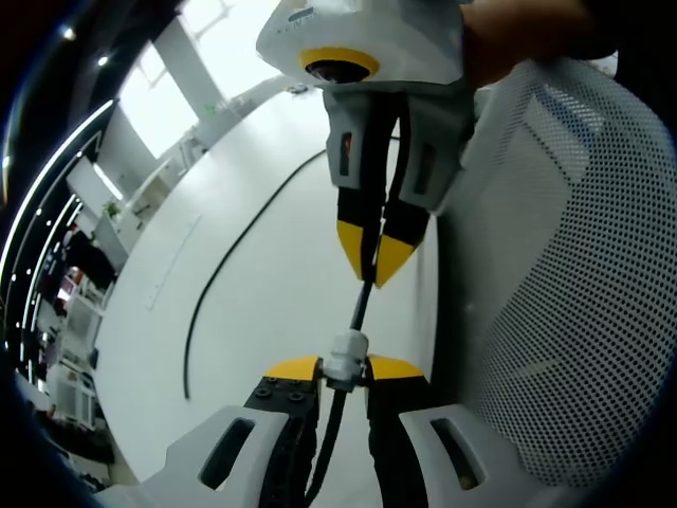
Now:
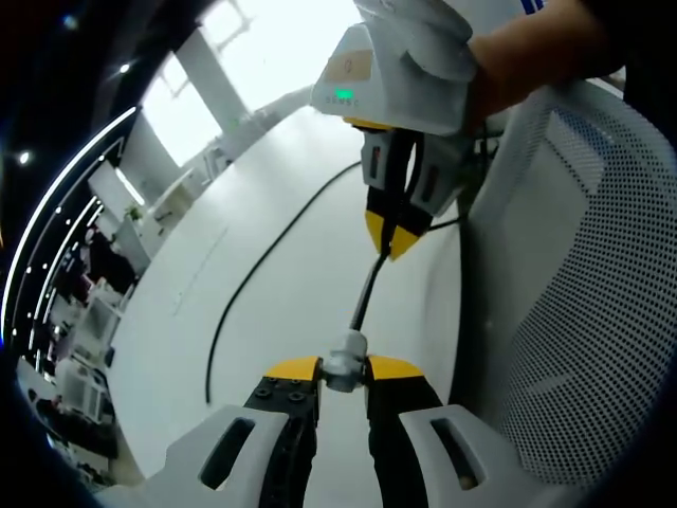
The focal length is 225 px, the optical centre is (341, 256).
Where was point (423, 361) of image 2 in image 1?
[400, 347]
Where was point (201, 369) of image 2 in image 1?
[179, 364]
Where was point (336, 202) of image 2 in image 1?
[309, 186]
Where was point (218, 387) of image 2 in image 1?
[196, 383]
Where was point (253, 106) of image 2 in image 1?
[229, 94]
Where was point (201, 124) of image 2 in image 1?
[178, 113]
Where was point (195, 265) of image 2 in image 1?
[170, 257]
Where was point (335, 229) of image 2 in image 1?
[307, 213]
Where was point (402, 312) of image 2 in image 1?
[376, 297]
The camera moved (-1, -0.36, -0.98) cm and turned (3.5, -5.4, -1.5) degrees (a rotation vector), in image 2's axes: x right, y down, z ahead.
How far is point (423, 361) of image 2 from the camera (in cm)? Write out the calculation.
Same point in image 1: (400, 347)
Lens distortion: too large to triangulate
Estimated depth: about 19.7 cm
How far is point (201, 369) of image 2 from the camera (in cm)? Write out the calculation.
Same point in image 1: (179, 364)
Lens distortion: too large to triangulate
Estimated depth: about 28.9 cm
